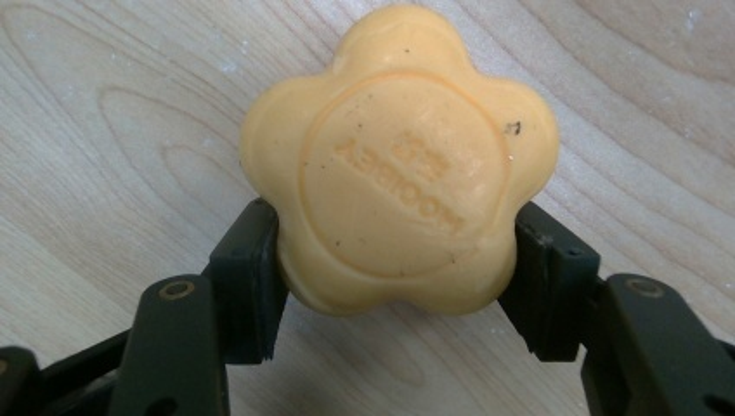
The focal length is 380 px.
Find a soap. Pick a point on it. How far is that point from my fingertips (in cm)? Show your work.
Where the fingertips would meet: pixel (396, 229), depth ≈ 11.2 cm
Soap: pixel (399, 146), depth ≈ 6.5 cm
Ahead = object depth - fingertip depth = 6.5 - 11.2 = -4.7 cm
Right of the fingertips ≈ -0.3 cm
Down from the fingertips ≈ -1.7 cm
Total distance = √(ahead² + right² + down²) = √((-4.7)² + (-0.3)² + (-1.7)²) = 5.0 cm
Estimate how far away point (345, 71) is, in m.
0.07
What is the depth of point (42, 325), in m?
0.11
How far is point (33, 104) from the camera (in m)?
0.10
